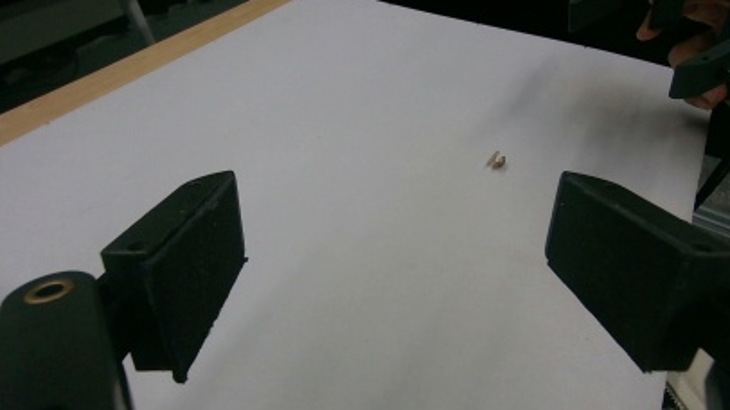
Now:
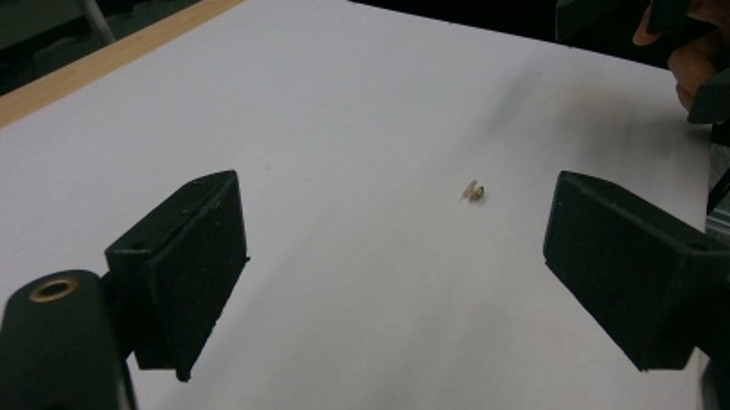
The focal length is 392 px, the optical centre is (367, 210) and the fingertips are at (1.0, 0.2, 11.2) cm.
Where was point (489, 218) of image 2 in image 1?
[508, 185]
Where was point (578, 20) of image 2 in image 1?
[587, 16]
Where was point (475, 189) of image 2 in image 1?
[497, 159]
